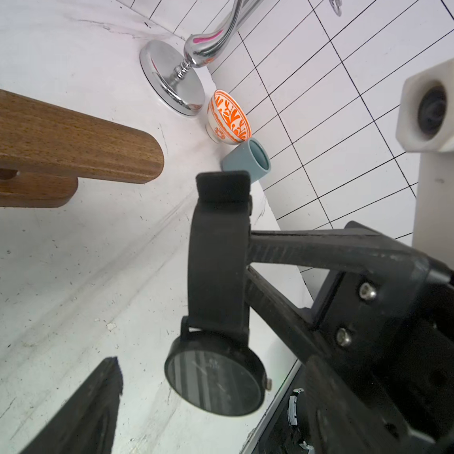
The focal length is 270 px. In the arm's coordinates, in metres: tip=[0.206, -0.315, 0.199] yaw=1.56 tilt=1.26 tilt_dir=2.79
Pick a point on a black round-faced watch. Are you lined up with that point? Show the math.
Black round-faced watch: pixel (215, 374)
Spot straight below the gripper: (30, 402)
Offset right in the image ~ 0.015 m
Offset up in the image ~ 0.000 m
Image right, in the arm's axes = (cos(yaw), sin(yaw)) = (cos(1.56), sin(1.56)) = (0.011, 1.000)
Image up, in the arm's axes = (-sin(yaw), cos(yaw)) = (-1.000, 0.011)
Move = offset right * image right + offset up * image up = 0.015 * (0.011, 1.000) + 0.000 * (-1.000, 0.011) = (0.000, 0.015) m
New position = tip + move = (0.206, -0.315) + (0.000, 0.015) = (0.206, -0.300) m
Length of the move = sqrt(0.000**2 + 0.015**2) = 0.015 m
Lined up (within 0.02 m)? 0.015 < 0.02, so yes
